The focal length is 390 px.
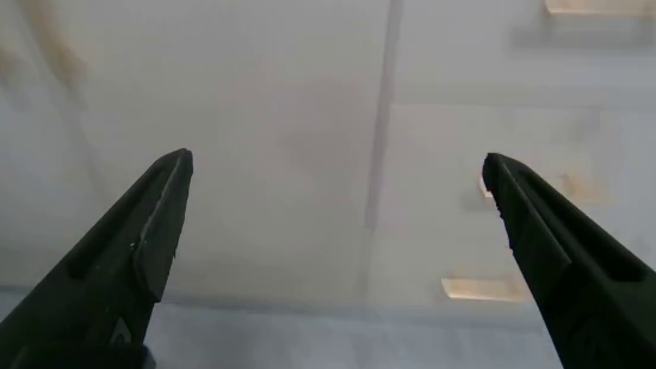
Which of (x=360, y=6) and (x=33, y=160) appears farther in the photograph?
(x=33, y=160)

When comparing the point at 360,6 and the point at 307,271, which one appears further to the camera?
the point at 307,271

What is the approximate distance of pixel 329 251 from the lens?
601 millimetres

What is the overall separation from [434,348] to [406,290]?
0.147m

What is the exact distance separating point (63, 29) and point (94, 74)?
5.5 centimetres

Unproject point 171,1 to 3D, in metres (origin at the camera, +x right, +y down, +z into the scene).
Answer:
(-0.155, -0.181, 0.369)

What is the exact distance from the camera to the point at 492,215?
0.534 metres

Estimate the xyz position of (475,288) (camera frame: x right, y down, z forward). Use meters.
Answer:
(0.235, 0.165, 0.631)

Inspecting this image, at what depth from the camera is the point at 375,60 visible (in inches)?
15.60

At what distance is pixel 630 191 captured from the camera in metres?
0.497

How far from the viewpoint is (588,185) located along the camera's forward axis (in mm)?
493

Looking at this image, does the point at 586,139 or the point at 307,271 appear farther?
the point at 307,271

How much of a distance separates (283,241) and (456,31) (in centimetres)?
37.9

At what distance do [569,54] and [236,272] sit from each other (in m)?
0.565

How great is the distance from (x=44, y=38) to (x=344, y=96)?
33.7 centimetres

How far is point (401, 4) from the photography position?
35.9 cm

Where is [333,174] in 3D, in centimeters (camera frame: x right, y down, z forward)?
(0.7, -1.3, 50.0)

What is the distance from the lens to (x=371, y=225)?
21.89 inches

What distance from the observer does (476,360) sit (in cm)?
70.2

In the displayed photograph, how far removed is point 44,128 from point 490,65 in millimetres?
554

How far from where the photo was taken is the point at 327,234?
0.576m
